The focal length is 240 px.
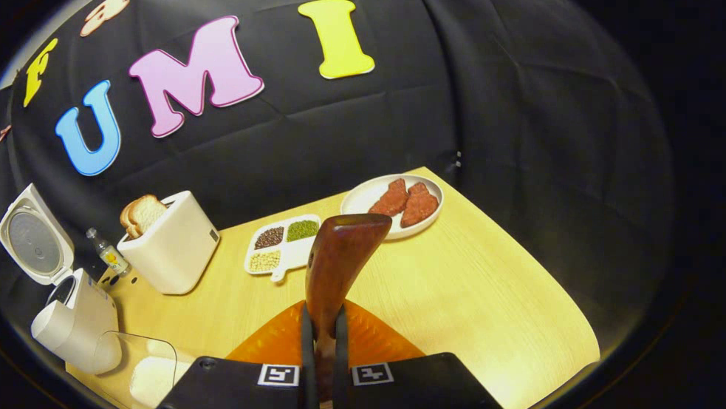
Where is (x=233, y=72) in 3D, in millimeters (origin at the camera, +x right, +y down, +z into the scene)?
(-313, -387, 449)

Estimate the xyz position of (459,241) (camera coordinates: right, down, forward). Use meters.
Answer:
(0.151, 0.065, 0.343)

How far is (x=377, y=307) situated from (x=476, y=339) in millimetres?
137

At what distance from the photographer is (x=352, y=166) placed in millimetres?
688

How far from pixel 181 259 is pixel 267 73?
0.541 meters

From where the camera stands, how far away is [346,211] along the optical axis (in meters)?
0.469

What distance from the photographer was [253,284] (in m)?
0.360

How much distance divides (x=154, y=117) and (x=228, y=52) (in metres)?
0.292

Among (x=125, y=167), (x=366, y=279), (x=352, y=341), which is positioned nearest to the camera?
(x=352, y=341)

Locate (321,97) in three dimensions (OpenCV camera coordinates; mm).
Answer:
(-100, -322, 563)

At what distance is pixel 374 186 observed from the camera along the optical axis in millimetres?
523

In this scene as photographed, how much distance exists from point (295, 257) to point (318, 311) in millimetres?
302

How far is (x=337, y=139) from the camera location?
2.081ft

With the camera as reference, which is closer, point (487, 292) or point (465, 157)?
point (487, 292)

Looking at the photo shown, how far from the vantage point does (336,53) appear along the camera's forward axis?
515 mm

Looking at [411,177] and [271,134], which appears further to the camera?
[271,134]

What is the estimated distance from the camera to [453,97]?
0.691 meters

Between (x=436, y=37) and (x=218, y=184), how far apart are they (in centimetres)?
87.5

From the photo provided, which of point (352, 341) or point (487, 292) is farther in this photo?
point (487, 292)

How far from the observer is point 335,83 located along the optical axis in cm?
55.6

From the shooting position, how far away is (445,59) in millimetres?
619

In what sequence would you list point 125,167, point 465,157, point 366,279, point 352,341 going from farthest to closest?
point 465,157 > point 125,167 > point 366,279 > point 352,341

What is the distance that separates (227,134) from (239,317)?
50.3 centimetres
